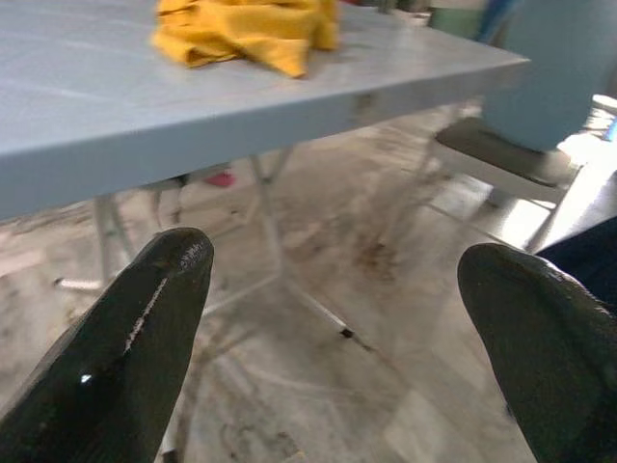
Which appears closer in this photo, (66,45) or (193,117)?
(193,117)

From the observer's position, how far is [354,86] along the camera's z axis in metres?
0.353

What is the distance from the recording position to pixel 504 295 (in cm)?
8.5

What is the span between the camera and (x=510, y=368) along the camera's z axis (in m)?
0.081

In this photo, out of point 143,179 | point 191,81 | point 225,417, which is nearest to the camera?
point 143,179

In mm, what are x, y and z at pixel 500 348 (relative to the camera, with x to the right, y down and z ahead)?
(41, 26, 85)

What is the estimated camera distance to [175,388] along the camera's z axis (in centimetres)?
7.8

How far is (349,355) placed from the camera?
0.965 metres

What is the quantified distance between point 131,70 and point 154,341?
328 mm

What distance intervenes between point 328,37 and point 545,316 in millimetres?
447

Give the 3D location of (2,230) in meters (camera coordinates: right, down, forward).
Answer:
(-0.916, 0.001, 1.150)

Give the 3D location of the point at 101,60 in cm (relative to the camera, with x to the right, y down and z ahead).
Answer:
(-18.7, -15.0, 34.5)

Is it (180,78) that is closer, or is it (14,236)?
(180,78)

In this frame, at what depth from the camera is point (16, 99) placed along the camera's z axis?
26.3 centimetres

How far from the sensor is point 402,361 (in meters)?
0.973

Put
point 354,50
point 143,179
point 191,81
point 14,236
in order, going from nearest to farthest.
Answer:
point 143,179 → point 191,81 → point 354,50 → point 14,236

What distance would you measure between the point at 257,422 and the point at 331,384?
183 mm

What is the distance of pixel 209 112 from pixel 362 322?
2.836 feet

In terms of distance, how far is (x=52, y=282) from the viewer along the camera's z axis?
1.028 meters

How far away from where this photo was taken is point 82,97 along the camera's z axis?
0.275 meters

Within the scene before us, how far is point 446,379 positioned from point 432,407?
9.1cm

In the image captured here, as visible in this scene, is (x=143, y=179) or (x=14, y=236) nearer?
(x=143, y=179)

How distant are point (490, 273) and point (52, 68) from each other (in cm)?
37.2
